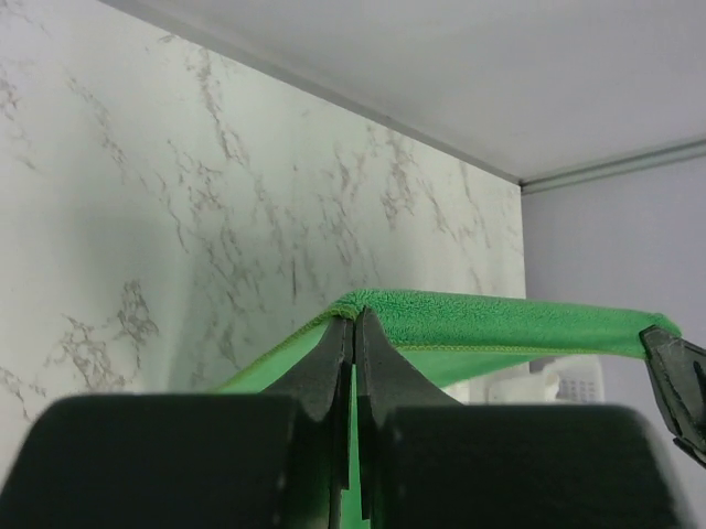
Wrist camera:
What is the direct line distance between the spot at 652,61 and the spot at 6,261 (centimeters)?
Around 62.3 cm
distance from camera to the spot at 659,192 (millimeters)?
Around 711 mm
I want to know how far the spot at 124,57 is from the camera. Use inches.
Around 13.7 in
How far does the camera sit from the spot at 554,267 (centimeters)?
Around 82.8 cm
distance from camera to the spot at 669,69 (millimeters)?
Around 483 mm
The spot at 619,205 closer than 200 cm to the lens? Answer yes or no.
Yes
